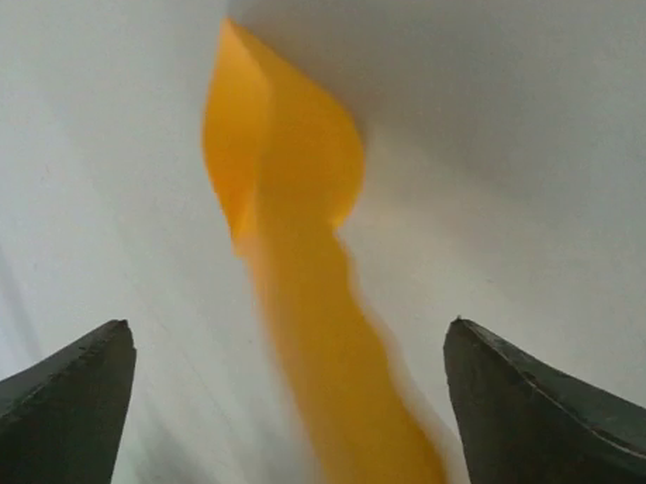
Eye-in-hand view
The image puts point 176,117 at a depth of 30.1 cm.
Point 534,304 lies at roughly 18.4 cm from the camera.
From point 514,151 to point 261,434 it is 19.7 cm.
Looking through the camera, point 261,434 is about 30.5 cm away.
Of point 213,381 and point 57,139, the one nearer the lens is point 213,381.
Seen from the camera, point 514,151 lies at a depth of 17.9 cm.
Point 525,242 appears at a camera distance of 18.2 cm.
